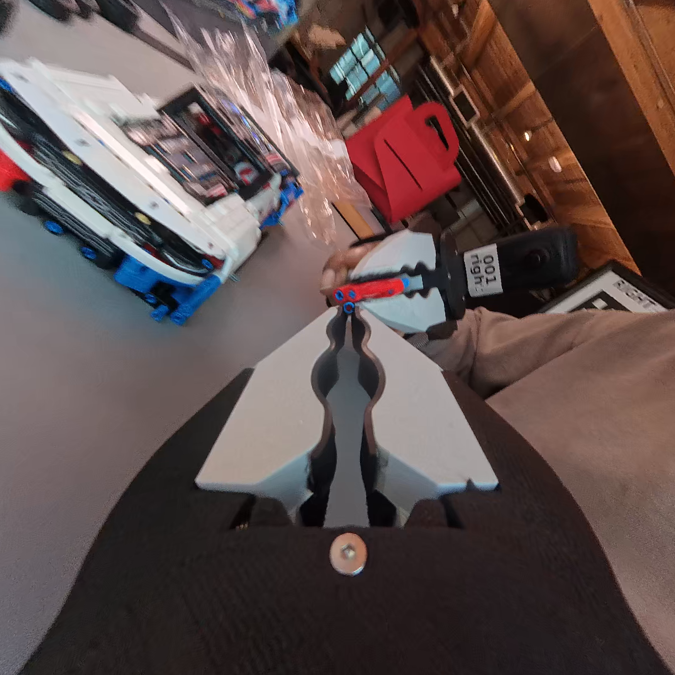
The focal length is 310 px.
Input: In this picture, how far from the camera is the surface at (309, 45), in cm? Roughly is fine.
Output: 312 centimetres.
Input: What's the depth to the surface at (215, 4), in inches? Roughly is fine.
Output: Estimated at 18 inches.
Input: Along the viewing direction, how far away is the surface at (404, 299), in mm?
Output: I'd estimate 168 millimetres.
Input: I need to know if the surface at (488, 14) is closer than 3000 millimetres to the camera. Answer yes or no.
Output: no
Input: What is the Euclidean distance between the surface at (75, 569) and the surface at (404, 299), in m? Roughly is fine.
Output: approx 0.16 metres
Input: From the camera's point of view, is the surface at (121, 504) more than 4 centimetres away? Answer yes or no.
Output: yes
